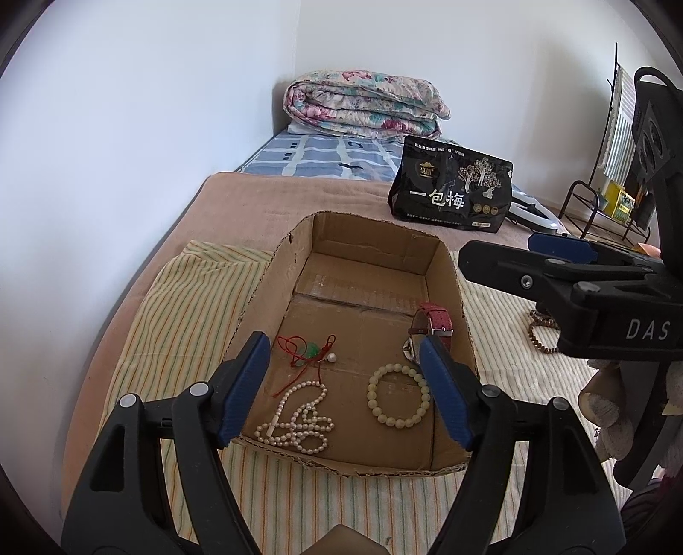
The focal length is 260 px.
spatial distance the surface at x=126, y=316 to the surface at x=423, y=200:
47.7cm
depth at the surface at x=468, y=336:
19.4cm
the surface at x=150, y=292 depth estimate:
25.8cm
